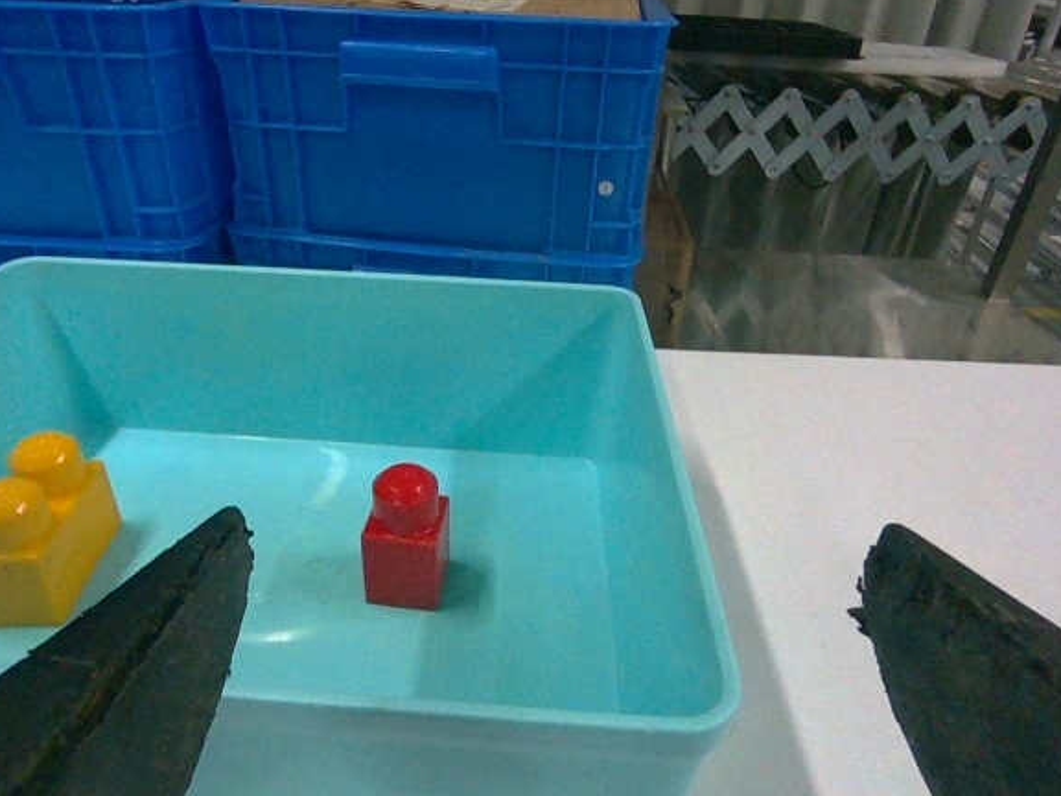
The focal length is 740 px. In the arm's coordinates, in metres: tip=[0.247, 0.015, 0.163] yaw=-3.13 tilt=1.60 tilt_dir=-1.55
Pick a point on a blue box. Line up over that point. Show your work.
Blue box: at (680, 522)
Going straight down, the gripper lands: below the image
Error right in the image ≈ 0.047 m
Error up in the image ≈ 0.094 m
Image right, in the arm's axes = (cos(yaw), sin(yaw)) = (cos(-3.13), sin(-3.13)) = (-1.000, -0.012)
Image up, in the arm's axes = (-sin(yaw), cos(yaw)) = (0.012, -1.000)
Move = error right × image right + error up × image up = 0.047 × (-1.000, -0.012) + 0.094 × (0.012, -1.000) = (-0.046, -0.095) m
Goal = tip + move = (0.247, 0.015) + (-0.046, -0.095) = (0.201, -0.080) m
Distance to move = √((-0.046)² + (-0.095)²) = 0.106 m
Already lined up (within 0.02 m)? 0.106 ≥ 0.02, so no
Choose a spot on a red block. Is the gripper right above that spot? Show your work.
Red block: at (409, 537)
Going straight down, the gripper lands: below the image
Error right in the image ≈ -0.041 m
Error up in the image ≈ 0.143 m
Image right, in the arm's axes = (cos(yaw), sin(yaw)) = (cos(-3.13), sin(-3.13)) = (-1.000, -0.012)
Image up, in the arm's axes = (-sin(yaw), cos(yaw)) = (0.012, -1.000)
Move = error right × image right + error up × image up = -0.041 × (-1.000, -0.012) + 0.143 × (0.012, -1.000) = (0.043, -0.143) m
Goal = tip + move = (0.247, 0.015) + (0.043, -0.143) = (0.290, -0.128) m
Distance to move = √(0.043² + (-0.143)²) = 0.149 m
Lined up (within 0.02 m)? 0.149 ≥ 0.02, so no
